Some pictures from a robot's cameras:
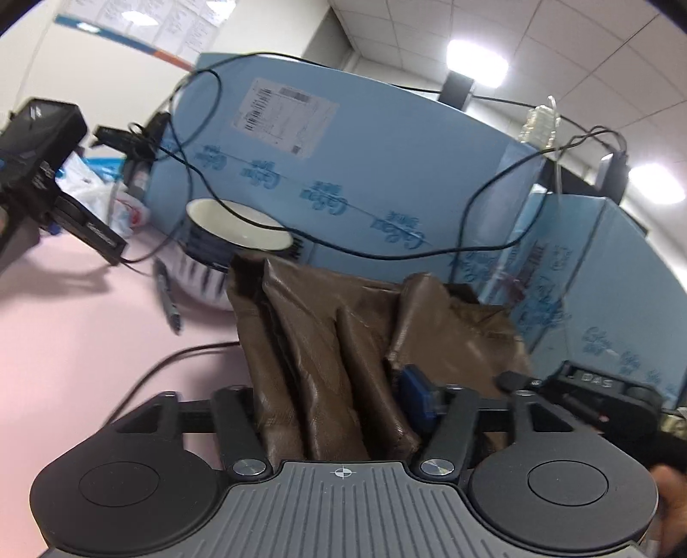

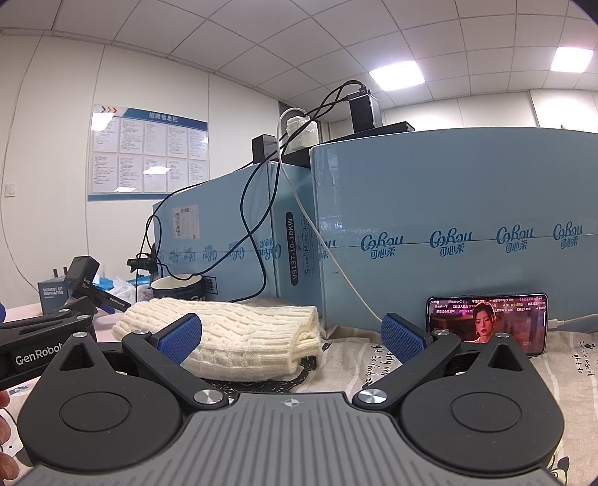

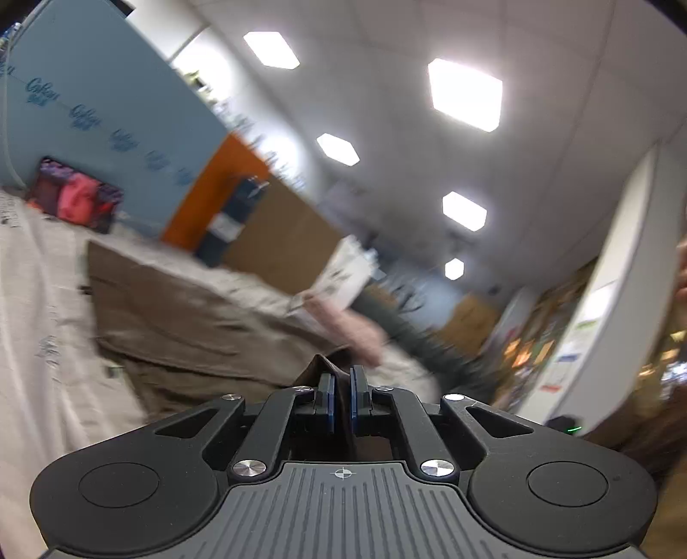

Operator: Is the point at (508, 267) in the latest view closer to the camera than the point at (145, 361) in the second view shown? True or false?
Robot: false
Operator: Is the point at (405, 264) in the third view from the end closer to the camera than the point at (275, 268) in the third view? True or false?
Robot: true
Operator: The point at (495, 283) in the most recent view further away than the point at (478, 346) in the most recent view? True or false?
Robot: true
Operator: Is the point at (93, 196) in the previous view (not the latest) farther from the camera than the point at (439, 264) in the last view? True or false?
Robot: false
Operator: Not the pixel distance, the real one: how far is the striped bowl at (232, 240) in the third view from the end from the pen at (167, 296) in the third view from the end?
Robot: 3.3 inches
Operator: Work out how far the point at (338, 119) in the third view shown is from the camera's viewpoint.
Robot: 151.9 inches
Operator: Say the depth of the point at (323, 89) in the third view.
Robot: 129.0 inches
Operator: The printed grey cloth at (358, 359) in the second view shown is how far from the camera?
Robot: 11.4 inches
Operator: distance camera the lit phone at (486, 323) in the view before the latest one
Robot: 10.2 inches
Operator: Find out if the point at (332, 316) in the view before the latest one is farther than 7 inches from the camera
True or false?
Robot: true
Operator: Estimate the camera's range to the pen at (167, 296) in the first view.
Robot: 10.8 inches
